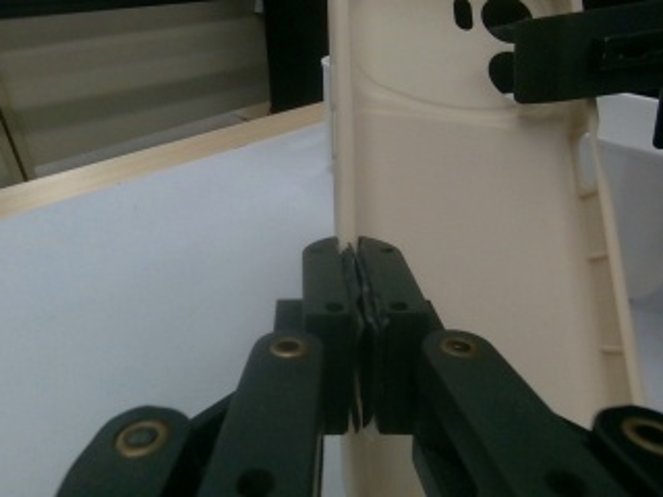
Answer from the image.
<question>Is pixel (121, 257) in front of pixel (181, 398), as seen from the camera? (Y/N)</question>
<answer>N</answer>
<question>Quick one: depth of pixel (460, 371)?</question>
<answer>0.062m</answer>
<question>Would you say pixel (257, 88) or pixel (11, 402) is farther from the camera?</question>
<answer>pixel (257, 88)</answer>
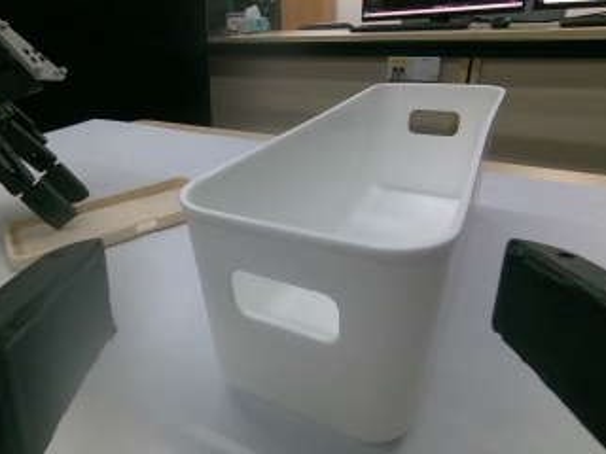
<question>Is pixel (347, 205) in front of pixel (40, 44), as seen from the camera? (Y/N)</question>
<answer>Y</answer>
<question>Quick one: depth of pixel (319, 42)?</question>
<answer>1.187m</answer>
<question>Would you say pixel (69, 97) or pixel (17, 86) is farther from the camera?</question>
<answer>pixel (69, 97)</answer>
